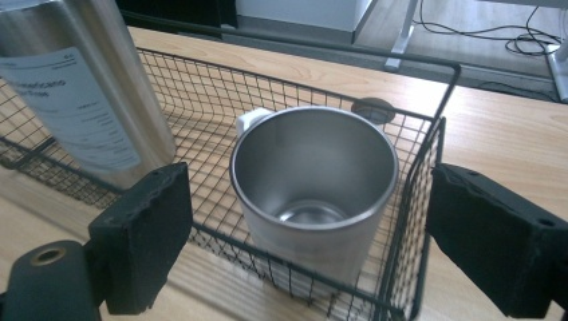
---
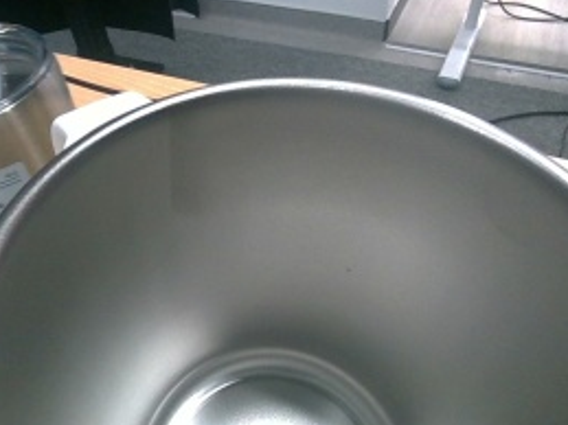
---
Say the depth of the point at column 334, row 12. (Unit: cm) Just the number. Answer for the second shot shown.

176.1

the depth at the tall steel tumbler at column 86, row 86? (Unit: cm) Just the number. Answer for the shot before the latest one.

19.4

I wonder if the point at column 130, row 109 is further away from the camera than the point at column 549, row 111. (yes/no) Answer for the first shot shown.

No

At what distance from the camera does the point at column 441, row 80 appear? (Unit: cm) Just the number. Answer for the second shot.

152.8

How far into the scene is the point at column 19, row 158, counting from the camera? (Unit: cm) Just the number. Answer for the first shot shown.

30.4

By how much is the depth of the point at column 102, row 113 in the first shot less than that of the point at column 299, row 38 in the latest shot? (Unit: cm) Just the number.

156.9

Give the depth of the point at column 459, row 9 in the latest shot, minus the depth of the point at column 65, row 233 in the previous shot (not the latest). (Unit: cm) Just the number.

161.5

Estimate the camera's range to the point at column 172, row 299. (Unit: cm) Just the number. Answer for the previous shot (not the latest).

20.6

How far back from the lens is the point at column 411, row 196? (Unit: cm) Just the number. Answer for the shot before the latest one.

24.5

